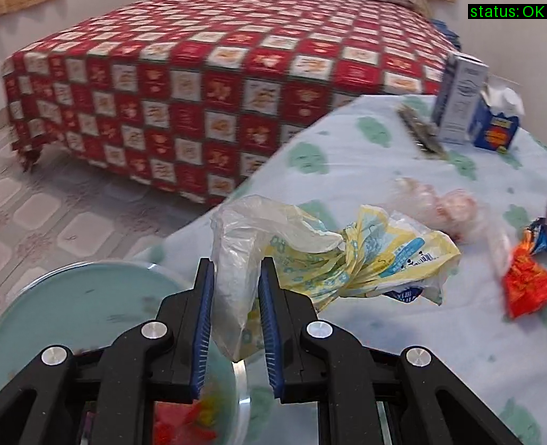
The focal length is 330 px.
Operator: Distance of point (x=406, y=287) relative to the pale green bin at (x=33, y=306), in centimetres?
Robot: 29.1 cm
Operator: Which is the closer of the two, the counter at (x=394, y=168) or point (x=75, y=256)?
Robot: the counter at (x=394, y=168)
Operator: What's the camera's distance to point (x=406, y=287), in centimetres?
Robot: 15.2 cm
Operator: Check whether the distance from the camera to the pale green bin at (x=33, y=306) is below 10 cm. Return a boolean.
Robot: false
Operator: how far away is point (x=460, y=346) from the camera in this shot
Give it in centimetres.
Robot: 21.4 cm
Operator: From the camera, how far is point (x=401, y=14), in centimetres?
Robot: 137.3 cm
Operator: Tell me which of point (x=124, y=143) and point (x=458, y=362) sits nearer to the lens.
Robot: point (x=458, y=362)
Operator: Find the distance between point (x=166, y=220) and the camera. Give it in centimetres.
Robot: 111.4 cm
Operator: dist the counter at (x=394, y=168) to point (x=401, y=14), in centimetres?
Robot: 152.4 cm
